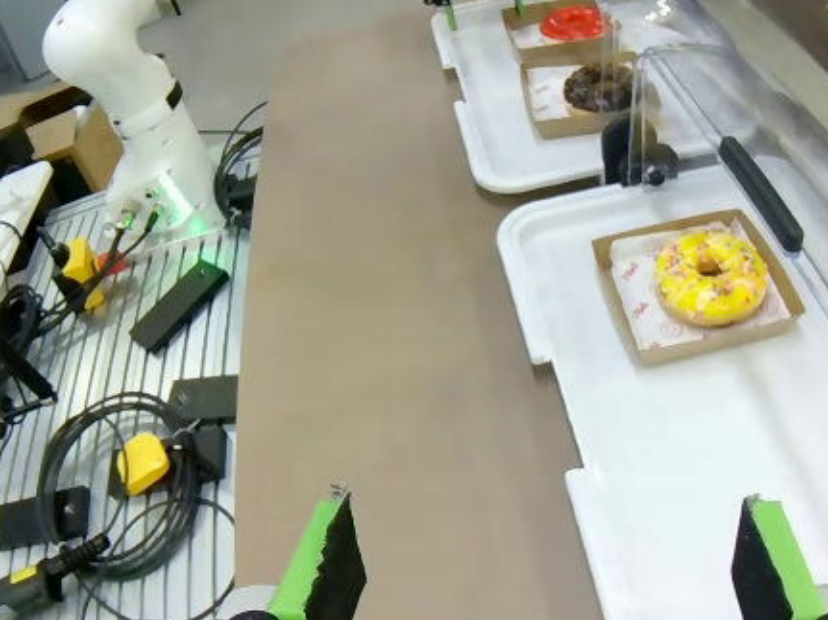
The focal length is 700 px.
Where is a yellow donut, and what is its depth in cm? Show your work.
Location: (709, 273)
Edges: (656, 278), (767, 278)
Size in pixels = 767 − 656 = 111 px
True size ≈ 9.3 cm
Distance from the camera = focal length × true size ÷ size in pixels = 700 × 9.3 ÷ 111 = 58.6 cm
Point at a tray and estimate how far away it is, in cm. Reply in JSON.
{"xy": [819, 440], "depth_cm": 48.0}
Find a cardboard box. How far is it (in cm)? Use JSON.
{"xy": [748, 331], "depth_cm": 53.1}
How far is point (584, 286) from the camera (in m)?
0.603
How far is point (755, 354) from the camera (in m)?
0.534
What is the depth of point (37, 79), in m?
3.291
